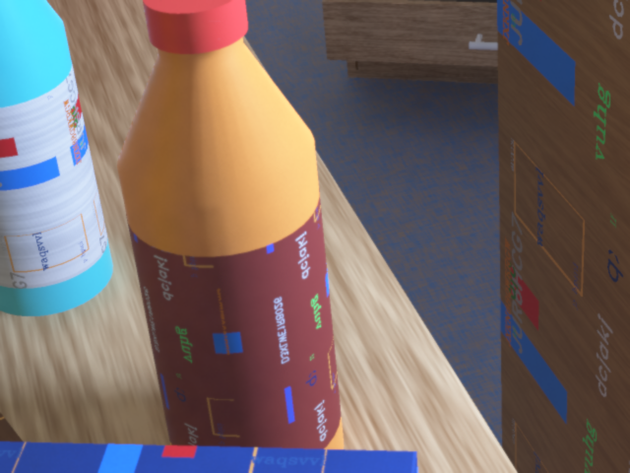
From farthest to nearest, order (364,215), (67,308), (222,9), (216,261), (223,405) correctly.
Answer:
(364,215) → (67,308) → (223,405) → (216,261) → (222,9)

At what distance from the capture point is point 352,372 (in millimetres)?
541

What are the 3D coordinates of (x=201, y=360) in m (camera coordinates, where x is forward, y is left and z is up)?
(0.448, 0.037, -0.040)

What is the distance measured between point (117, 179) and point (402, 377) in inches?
8.27

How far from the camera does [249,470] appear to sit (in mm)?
386

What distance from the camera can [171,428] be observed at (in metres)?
0.483

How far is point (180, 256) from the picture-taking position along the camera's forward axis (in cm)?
42.5

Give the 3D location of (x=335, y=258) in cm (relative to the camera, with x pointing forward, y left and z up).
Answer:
(60.7, -0.9, -1.0)

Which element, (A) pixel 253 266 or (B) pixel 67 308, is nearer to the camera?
(A) pixel 253 266

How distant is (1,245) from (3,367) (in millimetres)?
50

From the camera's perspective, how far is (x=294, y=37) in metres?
2.437

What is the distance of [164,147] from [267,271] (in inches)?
2.00

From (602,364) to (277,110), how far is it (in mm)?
596

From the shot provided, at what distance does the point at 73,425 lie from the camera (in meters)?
0.529

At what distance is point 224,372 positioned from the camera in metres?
0.449

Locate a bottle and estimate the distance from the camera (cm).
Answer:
(228, 240), 42.0 cm

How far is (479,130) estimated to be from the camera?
2.116 meters

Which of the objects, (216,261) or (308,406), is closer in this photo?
(216,261)
